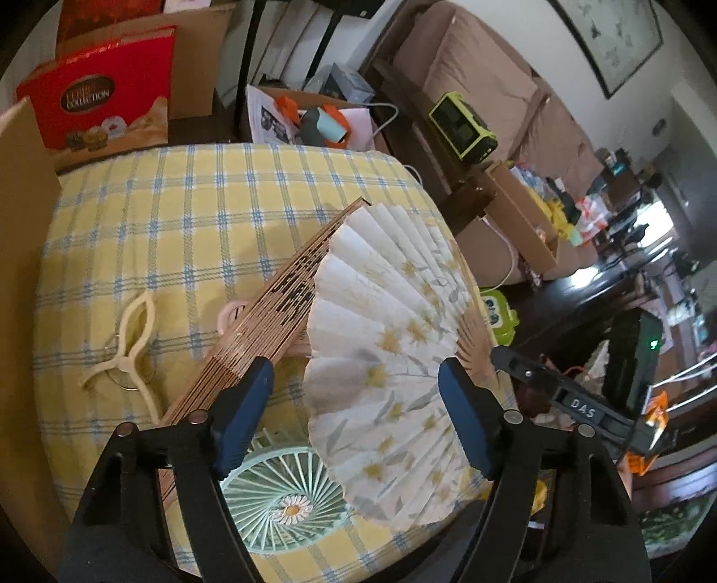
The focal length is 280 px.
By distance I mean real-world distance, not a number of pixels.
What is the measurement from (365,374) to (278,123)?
0.593m

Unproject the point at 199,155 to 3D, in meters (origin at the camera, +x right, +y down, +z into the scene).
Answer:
(-0.152, -0.130, 0.213)

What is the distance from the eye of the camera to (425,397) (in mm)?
162

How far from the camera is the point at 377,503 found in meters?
0.115

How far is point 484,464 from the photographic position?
0.206ft

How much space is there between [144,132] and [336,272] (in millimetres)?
524

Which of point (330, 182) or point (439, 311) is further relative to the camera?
point (330, 182)

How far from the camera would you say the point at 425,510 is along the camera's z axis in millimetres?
133

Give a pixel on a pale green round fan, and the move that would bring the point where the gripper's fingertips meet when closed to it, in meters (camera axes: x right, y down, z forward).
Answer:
(278, 498), offset (-0.038, 0.066, -0.028)

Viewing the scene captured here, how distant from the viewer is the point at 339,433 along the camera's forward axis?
4.65 inches

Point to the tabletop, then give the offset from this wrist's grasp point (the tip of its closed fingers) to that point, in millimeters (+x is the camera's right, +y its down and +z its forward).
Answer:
(179, 215), offset (-143, -95, 54)

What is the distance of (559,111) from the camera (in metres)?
0.881

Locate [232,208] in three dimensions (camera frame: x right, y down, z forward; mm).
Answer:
(-104, -68, 208)

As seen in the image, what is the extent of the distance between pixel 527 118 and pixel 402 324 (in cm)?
129.5

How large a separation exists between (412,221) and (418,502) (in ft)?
0.709

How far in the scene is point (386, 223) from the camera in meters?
0.199

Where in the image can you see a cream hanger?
(130, 350)

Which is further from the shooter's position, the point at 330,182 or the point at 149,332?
the point at 330,182

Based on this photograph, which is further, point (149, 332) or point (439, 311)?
point (439, 311)

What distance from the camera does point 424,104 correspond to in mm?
569
